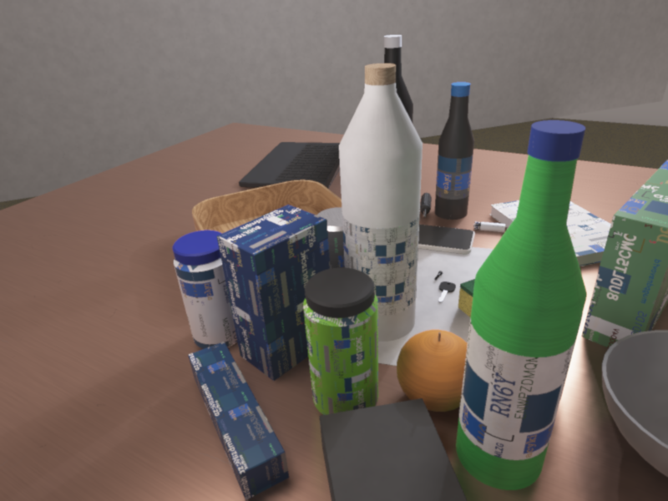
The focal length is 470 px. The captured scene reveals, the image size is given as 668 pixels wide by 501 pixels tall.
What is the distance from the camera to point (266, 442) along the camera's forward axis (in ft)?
1.353

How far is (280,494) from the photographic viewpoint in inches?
16.09

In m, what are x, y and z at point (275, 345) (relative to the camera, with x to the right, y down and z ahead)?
(-0.064, 0.102, 0.507)

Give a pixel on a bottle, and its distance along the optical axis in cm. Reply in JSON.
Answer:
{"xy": [523, 321], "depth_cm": 31.6}

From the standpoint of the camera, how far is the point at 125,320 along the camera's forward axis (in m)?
0.640

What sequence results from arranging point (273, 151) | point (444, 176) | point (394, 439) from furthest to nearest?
point (273, 151) → point (444, 176) → point (394, 439)

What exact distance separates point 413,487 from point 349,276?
182mm

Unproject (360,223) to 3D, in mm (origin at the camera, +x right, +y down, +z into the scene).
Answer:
(28, -29, 503)

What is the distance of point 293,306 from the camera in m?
0.509

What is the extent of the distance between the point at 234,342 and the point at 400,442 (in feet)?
0.845

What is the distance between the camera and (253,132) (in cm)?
144.2

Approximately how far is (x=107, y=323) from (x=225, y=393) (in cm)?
26.6

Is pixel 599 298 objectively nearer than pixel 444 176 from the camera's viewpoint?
Yes

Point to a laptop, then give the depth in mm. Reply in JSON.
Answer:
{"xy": [296, 164], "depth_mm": 1123}

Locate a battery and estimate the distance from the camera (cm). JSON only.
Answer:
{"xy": [489, 226], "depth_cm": 79.9}

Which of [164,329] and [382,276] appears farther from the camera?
[164,329]

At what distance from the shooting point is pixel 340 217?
0.603 metres

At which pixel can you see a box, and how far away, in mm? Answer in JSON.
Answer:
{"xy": [273, 284], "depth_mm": 476}

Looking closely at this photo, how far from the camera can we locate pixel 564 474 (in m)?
0.411

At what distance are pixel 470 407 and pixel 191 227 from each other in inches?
25.47

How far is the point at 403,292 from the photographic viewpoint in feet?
1.792
